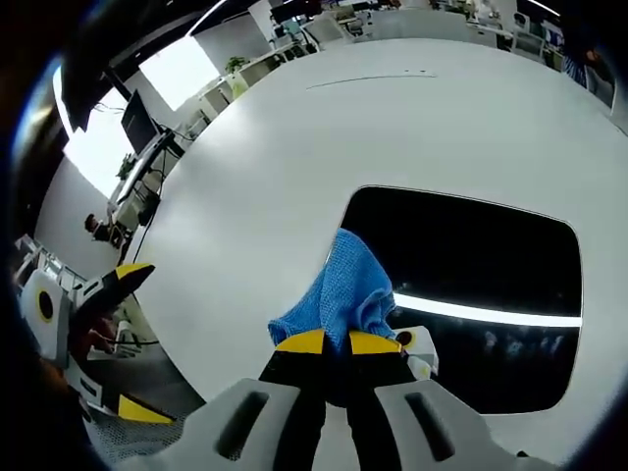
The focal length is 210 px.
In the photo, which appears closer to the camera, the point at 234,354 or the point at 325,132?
the point at 234,354

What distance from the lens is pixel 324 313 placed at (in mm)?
106

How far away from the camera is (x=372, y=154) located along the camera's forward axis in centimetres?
21.5

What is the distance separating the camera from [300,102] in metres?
0.37

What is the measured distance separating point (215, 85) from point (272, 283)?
502.0cm

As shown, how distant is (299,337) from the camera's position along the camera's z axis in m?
0.09

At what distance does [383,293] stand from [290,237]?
0.369ft

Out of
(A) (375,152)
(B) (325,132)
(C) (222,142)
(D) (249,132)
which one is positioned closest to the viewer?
(A) (375,152)

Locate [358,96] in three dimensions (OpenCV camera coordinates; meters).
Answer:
(0.062, -0.251, 0.300)

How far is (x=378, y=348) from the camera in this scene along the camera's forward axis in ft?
0.27

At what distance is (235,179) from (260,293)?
203mm

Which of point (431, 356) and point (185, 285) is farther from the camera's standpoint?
point (185, 285)

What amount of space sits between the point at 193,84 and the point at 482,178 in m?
5.40

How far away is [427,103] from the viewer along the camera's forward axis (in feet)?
0.77

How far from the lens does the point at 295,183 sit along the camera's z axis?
236 millimetres

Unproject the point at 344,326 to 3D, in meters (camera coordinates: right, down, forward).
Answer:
(0.011, 0.047, 0.103)

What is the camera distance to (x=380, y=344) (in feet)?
0.28

